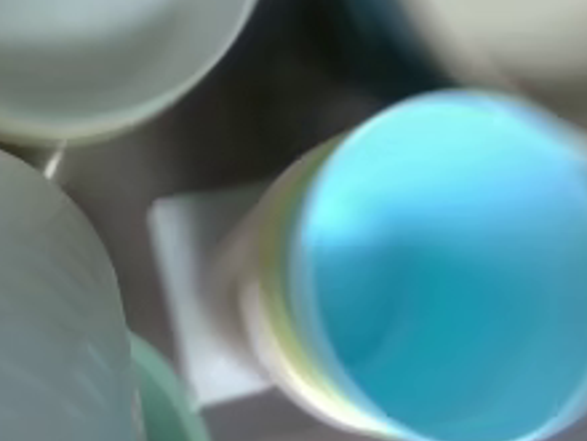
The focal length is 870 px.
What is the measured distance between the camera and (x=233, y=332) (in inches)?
12.01

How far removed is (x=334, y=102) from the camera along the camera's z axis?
1.072 ft

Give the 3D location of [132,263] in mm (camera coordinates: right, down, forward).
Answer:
(-57, 15, 297)

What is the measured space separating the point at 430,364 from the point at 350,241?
0.160 ft

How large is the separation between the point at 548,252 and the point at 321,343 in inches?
2.60

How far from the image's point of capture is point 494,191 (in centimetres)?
22.7

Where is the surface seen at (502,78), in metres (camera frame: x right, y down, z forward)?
(0.075, -0.053, 0.339)

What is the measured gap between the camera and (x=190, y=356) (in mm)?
300

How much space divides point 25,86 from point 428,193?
122 mm

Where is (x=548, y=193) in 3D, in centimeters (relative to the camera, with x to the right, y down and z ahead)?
(5.7, -0.6, 21.4)

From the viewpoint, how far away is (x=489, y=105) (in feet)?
0.651

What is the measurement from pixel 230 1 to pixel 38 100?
0.211 ft

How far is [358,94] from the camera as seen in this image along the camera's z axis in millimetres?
330

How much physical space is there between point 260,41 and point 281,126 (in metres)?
0.032

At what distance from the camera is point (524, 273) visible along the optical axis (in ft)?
0.754

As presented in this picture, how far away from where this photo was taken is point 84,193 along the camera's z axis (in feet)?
0.961

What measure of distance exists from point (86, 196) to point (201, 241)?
43 millimetres

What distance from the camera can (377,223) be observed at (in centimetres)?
27.8
